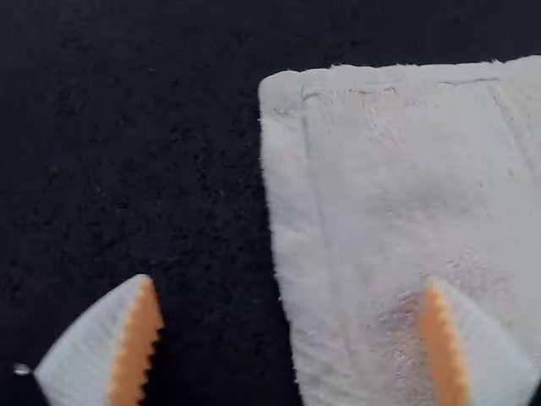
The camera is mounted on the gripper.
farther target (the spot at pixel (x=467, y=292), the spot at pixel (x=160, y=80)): spot at pixel (x=160, y=80)
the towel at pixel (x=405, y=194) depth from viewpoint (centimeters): 12.8
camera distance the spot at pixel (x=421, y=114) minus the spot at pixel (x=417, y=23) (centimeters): -2.2
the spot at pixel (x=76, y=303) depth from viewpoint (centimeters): 11.2
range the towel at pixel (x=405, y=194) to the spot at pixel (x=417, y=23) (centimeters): 7.9
